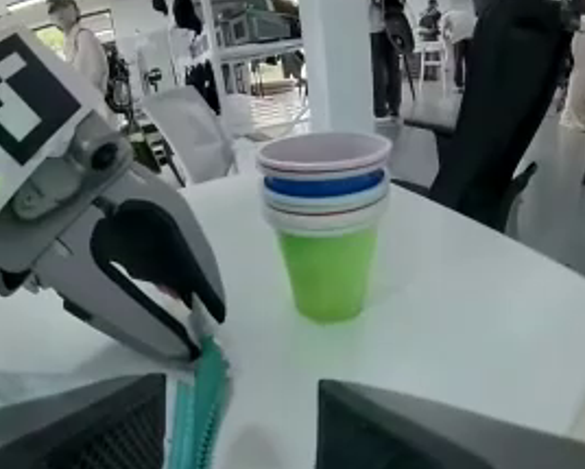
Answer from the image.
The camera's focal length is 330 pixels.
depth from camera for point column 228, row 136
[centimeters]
152.7 centimeters

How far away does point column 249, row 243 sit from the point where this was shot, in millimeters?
320 millimeters

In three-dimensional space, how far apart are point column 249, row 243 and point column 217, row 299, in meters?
0.130 meters

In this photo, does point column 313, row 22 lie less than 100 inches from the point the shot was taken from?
Yes

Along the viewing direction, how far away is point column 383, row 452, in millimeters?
67 millimeters

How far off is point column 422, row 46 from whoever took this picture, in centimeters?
419.2 centimeters

